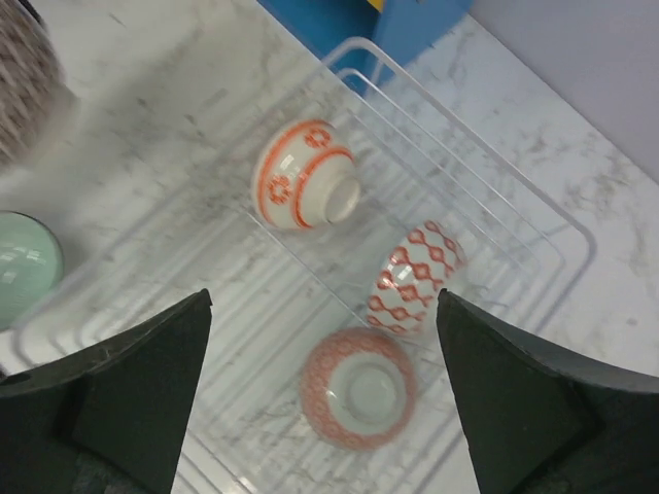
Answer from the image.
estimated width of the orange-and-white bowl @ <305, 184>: 9.1 cm.
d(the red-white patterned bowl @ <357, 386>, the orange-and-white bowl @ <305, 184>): 17.8 cm.
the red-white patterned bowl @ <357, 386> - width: 10.5 cm.
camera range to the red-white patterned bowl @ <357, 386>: 34.4 cm.
